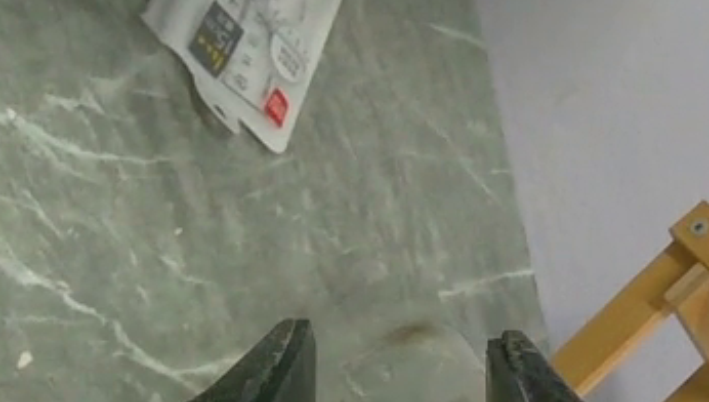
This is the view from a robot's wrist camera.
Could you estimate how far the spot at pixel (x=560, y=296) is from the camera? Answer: The camera sees the spot at pixel (x=560, y=296) at a depth of 58.1 centimetres.
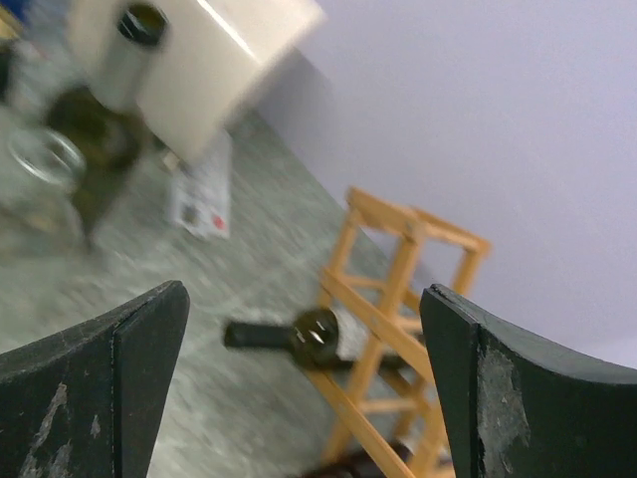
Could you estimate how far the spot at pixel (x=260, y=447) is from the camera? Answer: The camera sees the spot at pixel (x=260, y=447) at a depth of 48.0 centimetres.
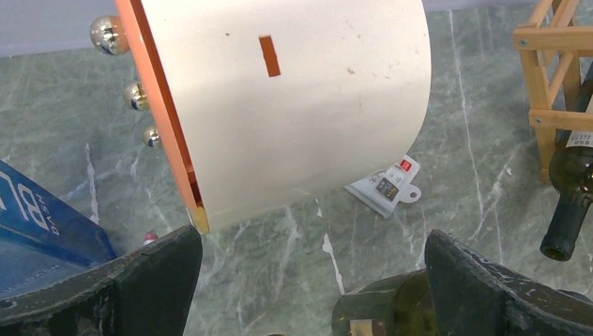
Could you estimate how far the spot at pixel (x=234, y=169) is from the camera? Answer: The camera sees the spot at pixel (x=234, y=169) at a depth of 24.2 centimetres.
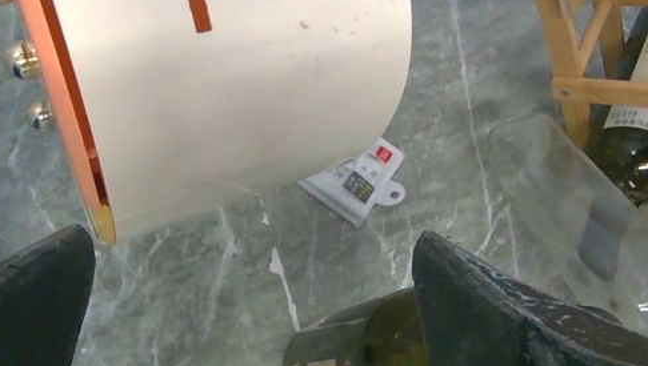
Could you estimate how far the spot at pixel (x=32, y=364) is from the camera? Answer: The camera sees the spot at pixel (x=32, y=364) at a depth of 10.8 centimetres.
